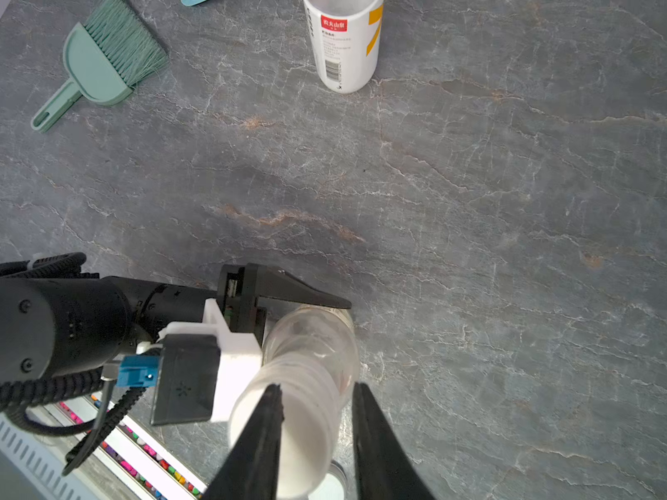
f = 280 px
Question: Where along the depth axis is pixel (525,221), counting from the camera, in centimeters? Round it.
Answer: Around 30 centimeters.

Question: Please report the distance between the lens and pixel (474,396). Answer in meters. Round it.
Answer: Around 0.29 meters.

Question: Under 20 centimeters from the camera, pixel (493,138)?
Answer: No.

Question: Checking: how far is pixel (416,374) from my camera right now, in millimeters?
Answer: Around 293 millimeters.

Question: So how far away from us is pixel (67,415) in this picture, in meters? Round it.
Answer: Around 0.32 meters.

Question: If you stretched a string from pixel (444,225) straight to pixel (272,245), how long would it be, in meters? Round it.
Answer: Around 0.19 meters.

